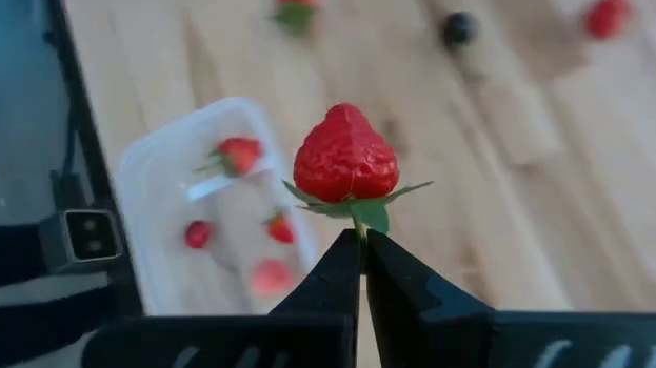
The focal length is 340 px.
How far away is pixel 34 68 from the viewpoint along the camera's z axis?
0.362 meters

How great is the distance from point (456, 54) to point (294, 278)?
0.721 feet

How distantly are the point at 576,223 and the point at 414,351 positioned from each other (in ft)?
0.783

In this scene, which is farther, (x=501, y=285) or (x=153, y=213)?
(x=153, y=213)

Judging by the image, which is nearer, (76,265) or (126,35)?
(76,265)

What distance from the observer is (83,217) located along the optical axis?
279 millimetres

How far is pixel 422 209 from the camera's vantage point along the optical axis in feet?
0.856

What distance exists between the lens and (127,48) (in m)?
0.340

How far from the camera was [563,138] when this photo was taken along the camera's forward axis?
0.805 feet

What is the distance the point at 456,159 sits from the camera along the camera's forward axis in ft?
0.853

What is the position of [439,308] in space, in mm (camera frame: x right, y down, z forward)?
(20, 22, 60)

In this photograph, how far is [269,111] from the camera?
29.8cm

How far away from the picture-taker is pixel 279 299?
0.899ft

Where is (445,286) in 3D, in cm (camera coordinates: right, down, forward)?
(2.4, 2.1, 6.9)

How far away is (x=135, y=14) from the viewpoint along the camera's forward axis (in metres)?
0.344

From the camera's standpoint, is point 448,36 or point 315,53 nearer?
point 448,36

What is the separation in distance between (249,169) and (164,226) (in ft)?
0.323

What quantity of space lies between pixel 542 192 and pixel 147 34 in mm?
377

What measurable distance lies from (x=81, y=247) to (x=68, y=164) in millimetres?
112

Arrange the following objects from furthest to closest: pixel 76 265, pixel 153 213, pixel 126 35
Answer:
pixel 126 35, pixel 153 213, pixel 76 265

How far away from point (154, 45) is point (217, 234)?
197mm

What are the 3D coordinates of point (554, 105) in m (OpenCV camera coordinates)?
(0.168, -0.058, 0.250)

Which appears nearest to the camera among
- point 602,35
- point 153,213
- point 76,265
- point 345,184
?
point 345,184
